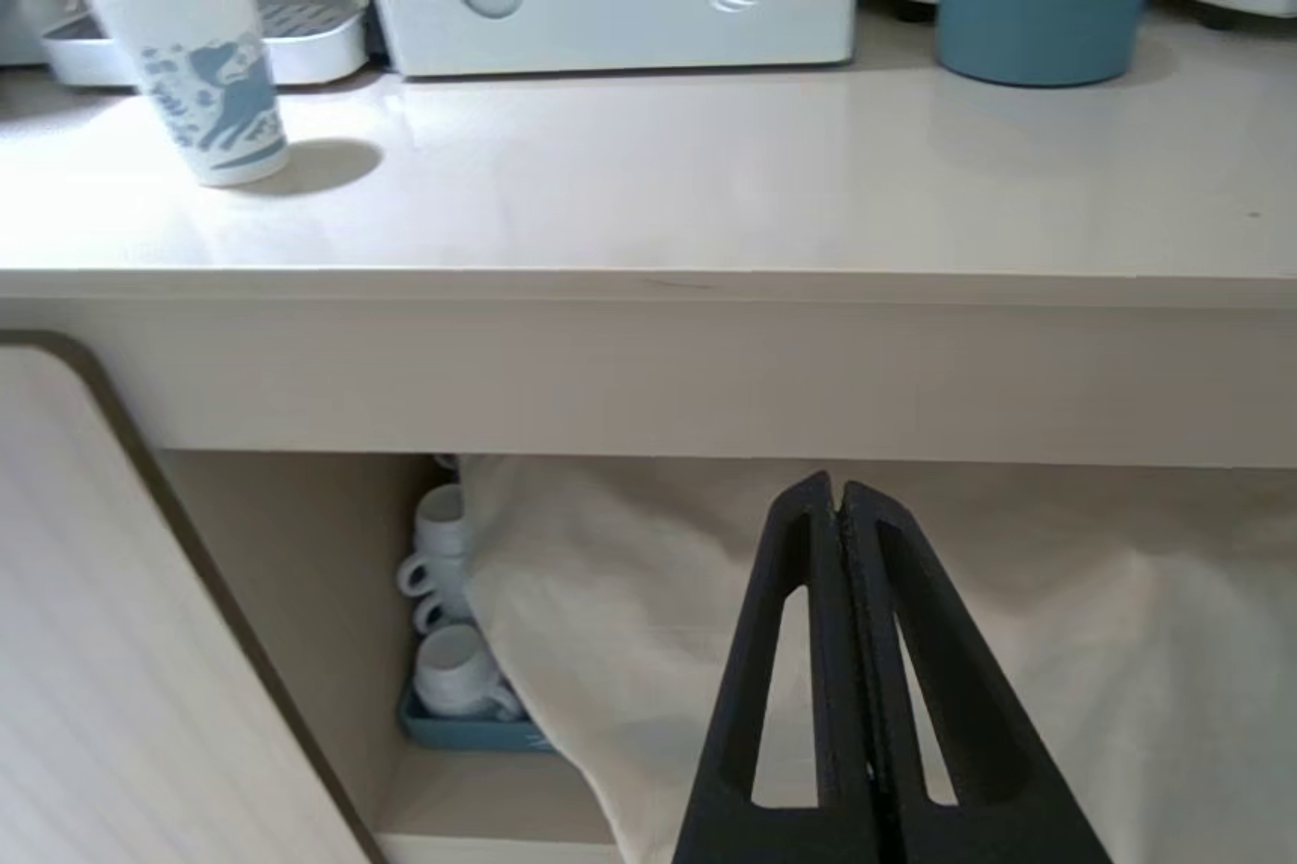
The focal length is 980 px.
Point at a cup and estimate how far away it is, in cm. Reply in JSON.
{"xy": [460, 681], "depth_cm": 81.9}
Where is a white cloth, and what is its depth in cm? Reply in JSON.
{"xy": [1182, 591], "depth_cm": 69.3}
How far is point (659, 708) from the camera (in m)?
0.774
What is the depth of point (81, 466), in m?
0.523
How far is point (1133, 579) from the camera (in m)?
0.691
